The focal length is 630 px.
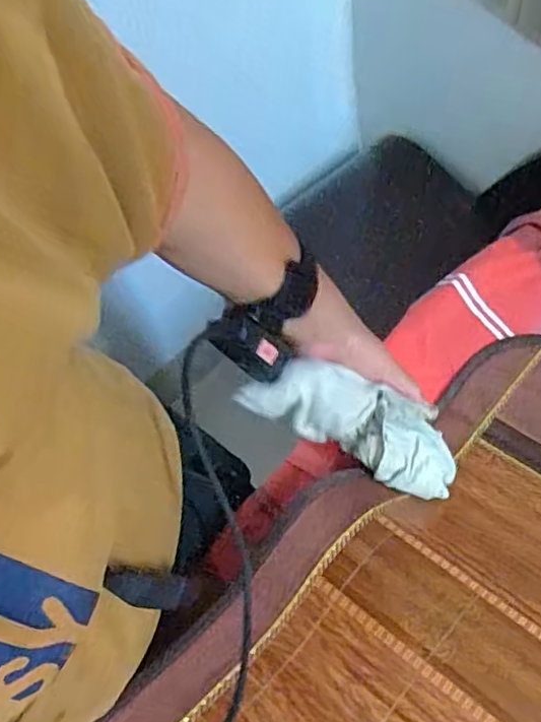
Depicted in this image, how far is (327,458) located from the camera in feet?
1.984

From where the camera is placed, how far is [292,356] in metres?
0.528

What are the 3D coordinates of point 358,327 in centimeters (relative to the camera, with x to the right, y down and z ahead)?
(7.7, -2.3, 53.5)

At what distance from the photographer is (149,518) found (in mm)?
401

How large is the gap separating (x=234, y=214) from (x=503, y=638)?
13.15 inches

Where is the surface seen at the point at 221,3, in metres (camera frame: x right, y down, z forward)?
(-0.045, -0.412, 0.881)

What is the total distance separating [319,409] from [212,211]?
17.8cm

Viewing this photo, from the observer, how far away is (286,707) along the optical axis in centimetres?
41.1

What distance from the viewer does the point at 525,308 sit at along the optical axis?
25.89 inches

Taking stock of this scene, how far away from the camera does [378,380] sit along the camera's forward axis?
53.3cm

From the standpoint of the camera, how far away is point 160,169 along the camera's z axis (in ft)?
1.090

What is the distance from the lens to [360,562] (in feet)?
1.468

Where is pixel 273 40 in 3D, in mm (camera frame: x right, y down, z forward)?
(17, -397, 924)

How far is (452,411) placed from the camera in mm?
617
